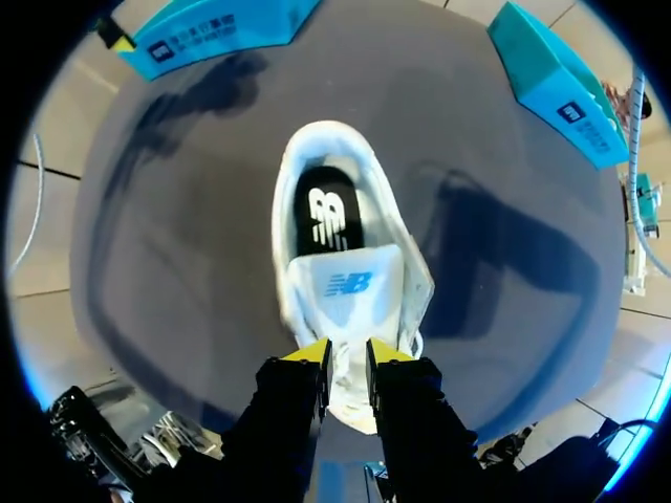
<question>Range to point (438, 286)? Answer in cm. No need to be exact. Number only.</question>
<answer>24</answer>
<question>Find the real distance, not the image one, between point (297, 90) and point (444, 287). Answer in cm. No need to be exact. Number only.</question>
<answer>31</answer>
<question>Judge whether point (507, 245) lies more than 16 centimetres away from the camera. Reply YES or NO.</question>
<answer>YES.</answer>
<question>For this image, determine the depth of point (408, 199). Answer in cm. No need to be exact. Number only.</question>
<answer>23</answer>
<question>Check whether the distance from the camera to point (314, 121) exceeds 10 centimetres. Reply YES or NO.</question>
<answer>YES.</answer>
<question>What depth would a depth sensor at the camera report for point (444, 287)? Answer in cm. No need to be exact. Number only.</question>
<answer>24</answer>
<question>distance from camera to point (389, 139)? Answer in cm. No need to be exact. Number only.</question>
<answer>23</answer>
